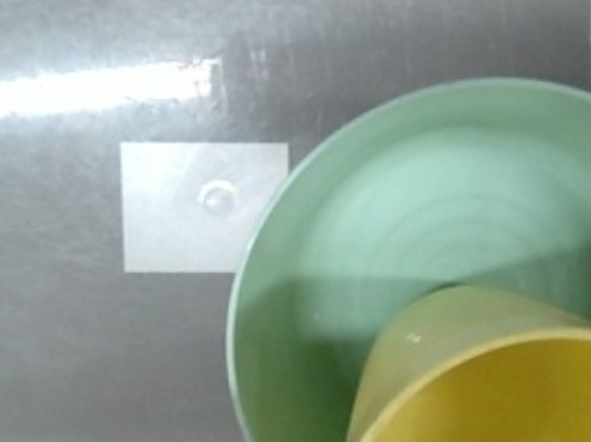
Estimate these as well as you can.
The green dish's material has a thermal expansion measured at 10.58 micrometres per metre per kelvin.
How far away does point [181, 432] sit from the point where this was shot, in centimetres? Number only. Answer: 24.7
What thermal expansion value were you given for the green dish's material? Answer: The green dish's material has a thermal expansion of 10.58 micrometres per metre per kelvin.
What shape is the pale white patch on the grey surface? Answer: The pale white patch is rectangular.
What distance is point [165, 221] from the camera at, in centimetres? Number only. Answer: 23.7
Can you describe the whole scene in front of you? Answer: I see a grey, shiny metallic-looking surface with a green round dish on it, partly cut off by the edge of the view. A yellow cup is at the lower right, overlapping the dish. A pale rectangular patch with a small clear round bump on it lies to the left, partly hidden by the dish.
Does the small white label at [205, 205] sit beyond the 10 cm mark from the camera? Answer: yes
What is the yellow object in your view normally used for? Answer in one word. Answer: Drinking
